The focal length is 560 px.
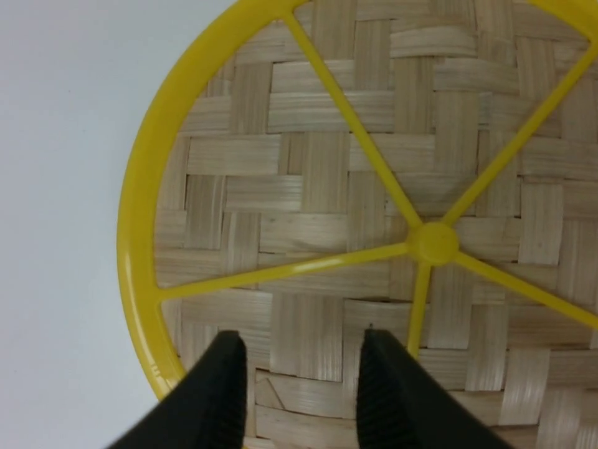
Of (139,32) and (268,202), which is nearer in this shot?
(268,202)

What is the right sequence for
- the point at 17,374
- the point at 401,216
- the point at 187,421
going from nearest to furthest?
the point at 187,421
the point at 401,216
the point at 17,374

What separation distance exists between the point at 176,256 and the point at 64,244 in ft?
0.181

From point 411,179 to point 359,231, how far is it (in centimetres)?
2.5

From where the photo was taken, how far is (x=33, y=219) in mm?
227

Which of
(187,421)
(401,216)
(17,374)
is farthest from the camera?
(17,374)

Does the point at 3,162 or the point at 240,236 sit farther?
the point at 3,162

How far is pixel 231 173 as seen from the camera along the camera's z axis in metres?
0.202

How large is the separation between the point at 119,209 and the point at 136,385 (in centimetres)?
7.1

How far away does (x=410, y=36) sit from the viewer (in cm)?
20.1

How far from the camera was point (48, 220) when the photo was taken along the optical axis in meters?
0.227

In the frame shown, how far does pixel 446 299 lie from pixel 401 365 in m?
0.097

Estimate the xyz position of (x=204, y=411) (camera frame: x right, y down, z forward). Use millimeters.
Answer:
(-14, 28, 83)

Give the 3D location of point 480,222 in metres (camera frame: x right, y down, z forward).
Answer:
(0.061, -0.001, 0.190)

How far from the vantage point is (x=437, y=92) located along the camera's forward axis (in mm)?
196

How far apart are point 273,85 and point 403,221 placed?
6.8 centimetres

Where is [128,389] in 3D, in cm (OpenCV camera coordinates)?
(-6.8, 6.6, 22.3)

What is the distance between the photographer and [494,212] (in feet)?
0.628

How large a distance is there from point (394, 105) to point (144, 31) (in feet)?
0.351

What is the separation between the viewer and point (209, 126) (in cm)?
20.7

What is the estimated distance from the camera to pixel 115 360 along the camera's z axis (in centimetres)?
22.3

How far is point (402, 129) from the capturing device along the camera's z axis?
195mm

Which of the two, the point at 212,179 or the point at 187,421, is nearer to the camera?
the point at 187,421
